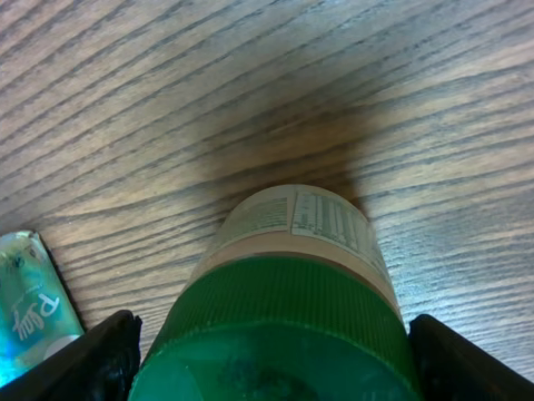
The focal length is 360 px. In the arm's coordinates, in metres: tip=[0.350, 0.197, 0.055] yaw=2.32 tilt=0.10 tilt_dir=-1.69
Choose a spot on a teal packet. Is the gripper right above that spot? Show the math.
Teal packet: pixel (3, 316)
Where the gripper would land: (294, 232)
Gap right in the picture ≈ -0.107 m
Gap up in the picture ≈ -0.023 m
Picture right, in the arm's axes = (cos(yaw), sin(yaw)) = (cos(2.32), sin(2.32)) = (-0.681, 0.732)
Picture up, in the arm's axes = (-sin(yaw), cos(yaw)) = (-0.732, -0.681)
Move = gap right · picture right + gap up · picture up = -0.107 · (-0.681, 0.732) + (-0.023) · (-0.732, -0.681) = (0.090, -0.063) m
New position = tip + move = (0.350, 0.197) + (0.090, -0.063) = (0.440, 0.134) m
Distance to move = √(0.090² + (-0.063)²) = 0.110 m
Lined up (within 0.02 m)? 0.110 ≥ 0.02, so no
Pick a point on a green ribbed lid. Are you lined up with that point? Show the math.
Green ribbed lid: pixel (280, 332)
Where the gripper would land: (294, 232)
Gap right in the picture ≈ 0.001 m
Gap up in the picture ≈ 0.018 m (measured parallel to the ground, though from here the point appears below the landing spot)
Picture right, in the arm's axes = (cos(yaw), sin(yaw)) = (cos(2.32), sin(2.32)) = (-0.681, 0.732)
Picture up, in the arm's axes = (-sin(yaw), cos(yaw)) = (-0.732, -0.681)
Move = gap right · picture right + gap up · picture up = 0.001 · (-0.681, 0.732) + 0.018 · (-0.732, -0.681) = (-0.014, -0.012) m
New position = tip + move = (0.350, 0.197) + (-0.014, -0.012) = (0.336, 0.185) m
Distance to move = √((-0.014)² + (-0.012)²) = 0.018 m
Lined up (within 0.02 m)? 0.018 < 0.02, so yes
